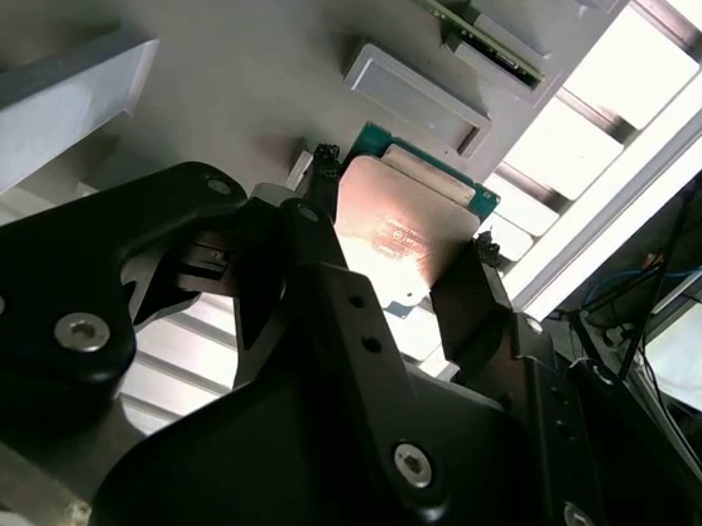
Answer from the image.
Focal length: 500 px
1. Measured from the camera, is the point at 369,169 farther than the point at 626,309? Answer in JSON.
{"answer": false}
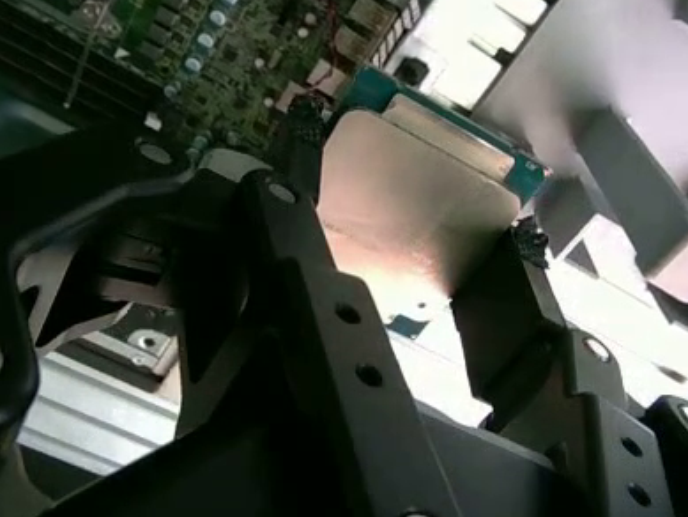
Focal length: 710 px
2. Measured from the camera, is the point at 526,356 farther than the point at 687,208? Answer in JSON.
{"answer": false}
